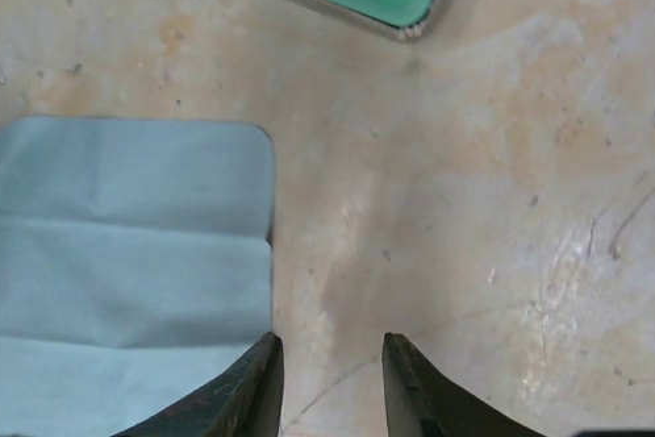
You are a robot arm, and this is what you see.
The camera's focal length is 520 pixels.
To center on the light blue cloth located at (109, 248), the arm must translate left.
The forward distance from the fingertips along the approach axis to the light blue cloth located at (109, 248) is 2.1 in.
